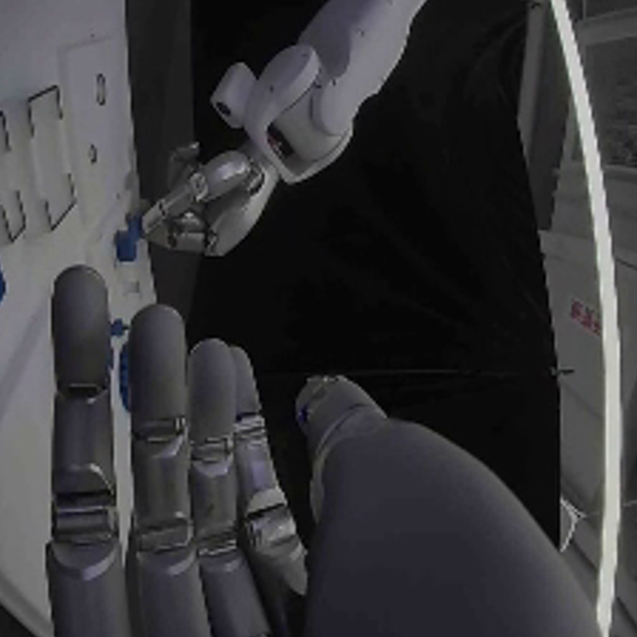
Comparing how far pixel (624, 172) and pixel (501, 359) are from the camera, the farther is pixel (624, 172).
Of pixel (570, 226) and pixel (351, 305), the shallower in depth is pixel (351, 305).
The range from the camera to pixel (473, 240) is nine hundred millimetres.
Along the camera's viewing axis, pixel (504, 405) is eight hundred eleven millimetres out.
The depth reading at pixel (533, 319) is eight hundred sixty-eight millimetres.
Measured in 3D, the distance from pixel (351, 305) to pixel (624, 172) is two thousand five hundred twenty millimetres.
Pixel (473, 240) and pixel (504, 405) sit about three hundred twenty-eight millimetres from each other.
